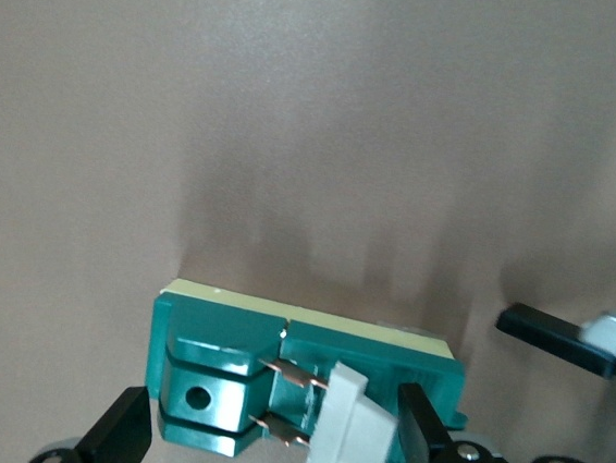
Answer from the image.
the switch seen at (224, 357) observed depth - 0.137 metres.
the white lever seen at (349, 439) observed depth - 0.133 metres.
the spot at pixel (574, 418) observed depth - 0.179 metres.
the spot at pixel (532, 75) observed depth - 0.156 metres.
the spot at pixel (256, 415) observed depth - 0.145 metres.
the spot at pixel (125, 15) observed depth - 0.165 metres.
